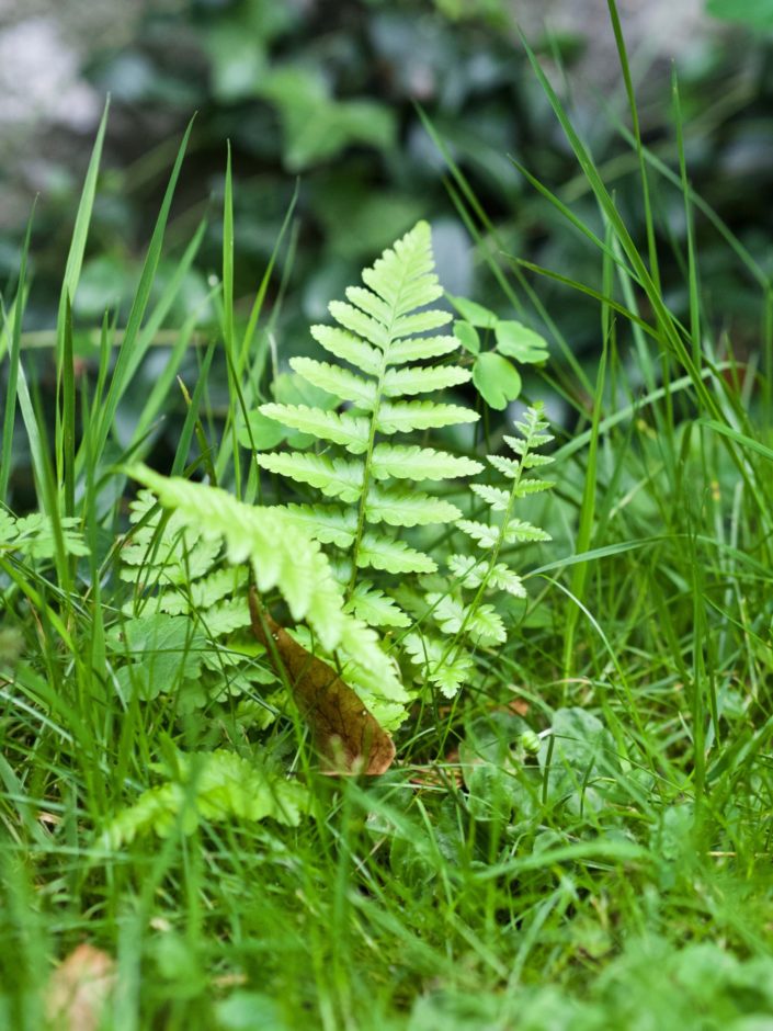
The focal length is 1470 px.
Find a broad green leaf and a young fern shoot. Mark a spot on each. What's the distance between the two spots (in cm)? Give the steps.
Broad green leaf: at (157, 654), depth ≈ 48.7 cm
Young fern shoot: at (372, 419), depth ≈ 51.7 cm
Difference in the image plane ≈ 10.6 cm
Depth difference = 51.7 − 48.7 = 3.0 cm
Distance = √(difference in the image plane² + depth difference²) = √(10.6² + 3.0²) = 11.0 cm
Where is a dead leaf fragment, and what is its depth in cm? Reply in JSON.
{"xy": [325, 703], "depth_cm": 48.4}
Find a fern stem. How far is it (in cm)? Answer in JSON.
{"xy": [372, 443], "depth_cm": 51.6}
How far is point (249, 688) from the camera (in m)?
0.49
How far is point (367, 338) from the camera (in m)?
0.54
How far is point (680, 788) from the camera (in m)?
0.47
